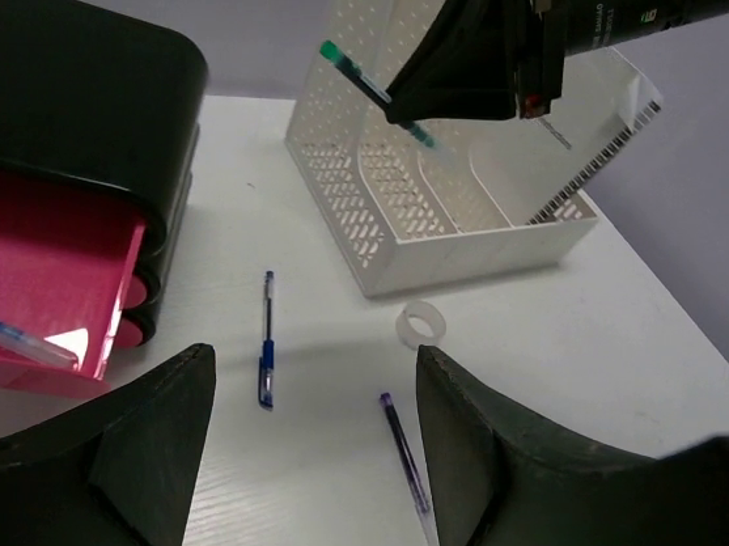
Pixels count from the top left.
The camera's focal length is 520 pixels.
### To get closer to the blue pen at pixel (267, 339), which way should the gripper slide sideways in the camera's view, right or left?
left

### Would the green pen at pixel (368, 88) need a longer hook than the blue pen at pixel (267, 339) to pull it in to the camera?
no

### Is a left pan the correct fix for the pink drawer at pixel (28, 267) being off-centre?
yes

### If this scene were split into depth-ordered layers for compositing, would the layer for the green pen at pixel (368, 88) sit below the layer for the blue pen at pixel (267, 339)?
no

